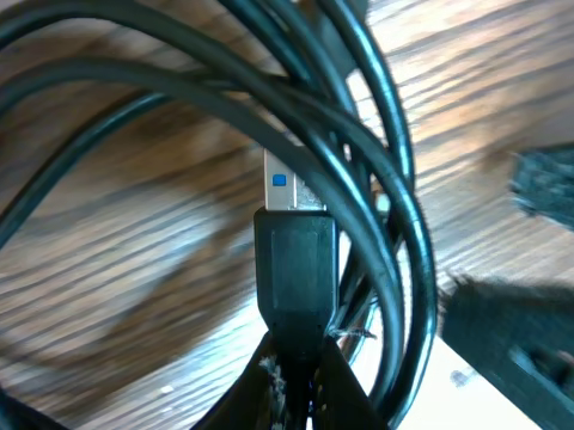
What's the camera-distance offset of the USB plug at (x=297, y=269) beyond pixel (x=533, y=346)?

By about 1.0 inches.

Need to know how much deeper pixel (x=62, y=387) is than pixel (x=153, y=24).

Estimated 2.0 inches.

Q: distance between pixel (x=42, y=163) and pixel (x=344, y=385)?

They're about 3.6 inches apart.

